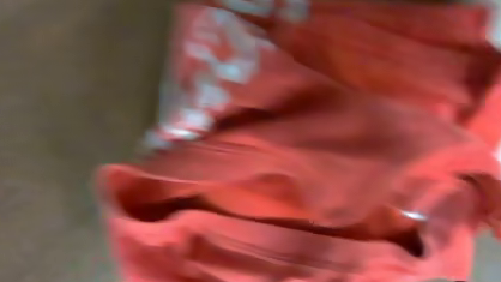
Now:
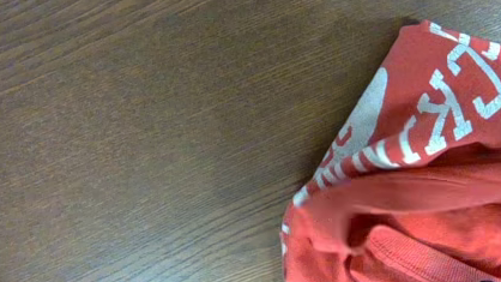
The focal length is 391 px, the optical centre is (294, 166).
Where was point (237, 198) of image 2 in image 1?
[93, 212]
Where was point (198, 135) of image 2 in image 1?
[33, 158]
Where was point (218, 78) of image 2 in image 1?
[34, 98]
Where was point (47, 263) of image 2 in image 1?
out of view
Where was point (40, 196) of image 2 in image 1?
out of view
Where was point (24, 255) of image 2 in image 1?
out of view
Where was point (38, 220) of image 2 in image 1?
out of view
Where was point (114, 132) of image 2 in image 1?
out of view
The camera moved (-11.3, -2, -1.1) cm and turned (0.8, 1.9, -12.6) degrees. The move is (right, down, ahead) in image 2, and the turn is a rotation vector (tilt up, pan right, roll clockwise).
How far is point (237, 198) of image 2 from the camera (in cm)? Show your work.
Same point in image 1: (93, 212)
Lens distortion: small
With the camera's turn undone = (93, 212) rotated by (-0.8, -1.9, 12.6) degrees = (70, 171)
Parallax in x = 70 - 237 = -167 px
Pixels from centre = 70 - 294 = -224 px
Depth = (focal length · move right - pixels from centre · move ahead) / parallax = (391 · (-11.3) - (-224) · (-1.1)) / (-167) = (-4418.3 - 246.4) / (-167) = -4664.7 / (-167) = 27.9 cm
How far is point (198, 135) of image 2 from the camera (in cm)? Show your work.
Same point in image 1: (33, 158)
Lens distortion: small
With the camera's turn undone = (33, 158) rotated by (-0.8, -1.9, 12.6) degrees = (22, 104)
Parallax in x = 22 - 198 = -176 px
Pixels from centre = 22 - 294 = -272 px
Depth = (focal length · move right - pixels from centre · move ahead) / parallax = (391 · (-11.3) - (-272) · (-1.1)) / (-176) = (-4418.3 - 299.2) / (-176) = -4717.5 / (-176) = 26.8 cm
